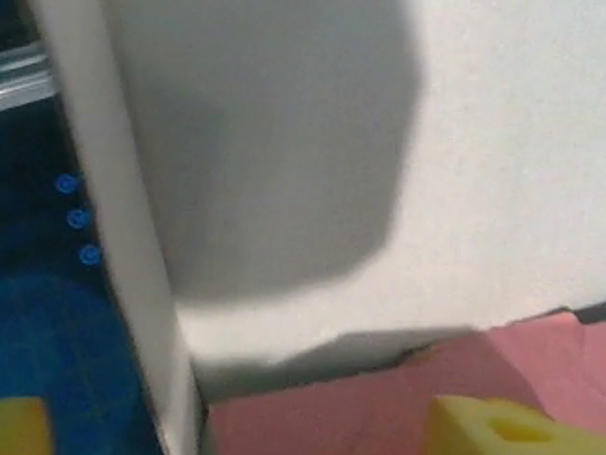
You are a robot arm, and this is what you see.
How far into the scene is the pink strip at (x=373, y=429), counting from the camera? Answer: 14.8 centimeters.
Tell me which of the spot at pixel (x=92, y=450) and the spot at pixel (x=278, y=420) sits nearer to the lens. Answer: The spot at pixel (x=278, y=420).
Who is nearer to the camera, the spot at pixel (x=94, y=405) or the spot at pixel (x=407, y=424)? Answer: The spot at pixel (x=407, y=424).
If you stretched a string from the pink strip at (x=373, y=429) straight to the spot at pixel (x=92, y=450), how long would it be? Answer: 50.8 centimeters.
Give an estimate of the distance between the spot at pixel (x=407, y=424) and the spot at pixel (x=338, y=399). Answer: 1.4 centimeters.
The spot at pixel (x=338, y=399) nearer to the lens than the spot at pixel (x=55, y=386)? Answer: Yes.
Please estimate how far the spot at pixel (x=569, y=399) lies from the spot at pixel (x=278, y=420). Answer: 5.8 centimeters.
In this picture, how far from the camera is the spot at pixel (x=569, y=399)? Answer: 15.3 centimeters.
